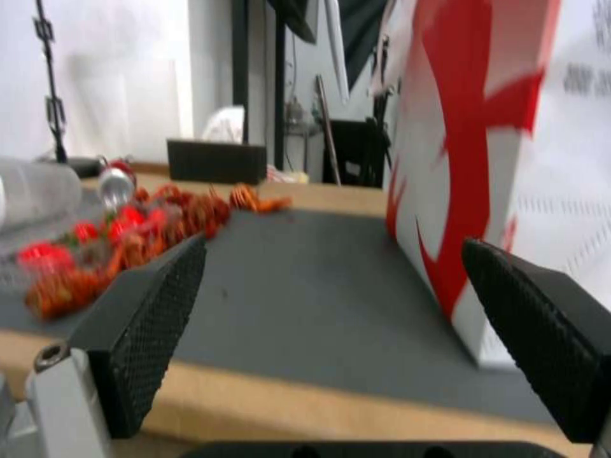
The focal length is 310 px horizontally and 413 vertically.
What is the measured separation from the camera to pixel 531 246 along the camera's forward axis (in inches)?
8.32

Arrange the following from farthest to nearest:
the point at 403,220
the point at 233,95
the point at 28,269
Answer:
the point at 233,95
the point at 403,220
the point at 28,269

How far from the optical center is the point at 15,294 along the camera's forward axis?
0.295m

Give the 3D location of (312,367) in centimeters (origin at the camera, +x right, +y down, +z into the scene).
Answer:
(0.4, 7.6, 22.7)

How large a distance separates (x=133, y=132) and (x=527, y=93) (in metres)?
0.928

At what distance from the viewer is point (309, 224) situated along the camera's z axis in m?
0.521

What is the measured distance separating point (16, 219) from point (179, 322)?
47.5 cm

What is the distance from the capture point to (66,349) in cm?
7.4

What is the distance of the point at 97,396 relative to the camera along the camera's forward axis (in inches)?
2.96

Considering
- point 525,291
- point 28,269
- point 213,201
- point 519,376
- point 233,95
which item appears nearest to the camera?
point 525,291

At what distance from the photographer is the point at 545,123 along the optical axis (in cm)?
19.5

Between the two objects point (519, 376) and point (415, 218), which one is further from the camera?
point (415, 218)

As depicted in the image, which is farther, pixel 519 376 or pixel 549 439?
pixel 519 376

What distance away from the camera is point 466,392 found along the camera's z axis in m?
0.210

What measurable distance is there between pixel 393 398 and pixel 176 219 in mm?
323

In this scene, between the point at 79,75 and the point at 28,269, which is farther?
the point at 79,75

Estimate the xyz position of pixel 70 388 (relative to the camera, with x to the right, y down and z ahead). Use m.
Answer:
(-0.052, 0.026, 0.067)

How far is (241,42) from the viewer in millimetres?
937

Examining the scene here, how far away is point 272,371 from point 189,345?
7.4cm

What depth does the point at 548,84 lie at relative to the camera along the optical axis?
19.0cm

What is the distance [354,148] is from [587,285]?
2.589 m

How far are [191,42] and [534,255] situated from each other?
0.876 m

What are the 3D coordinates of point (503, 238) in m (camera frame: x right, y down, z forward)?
(0.135, 0.004, 0.210)
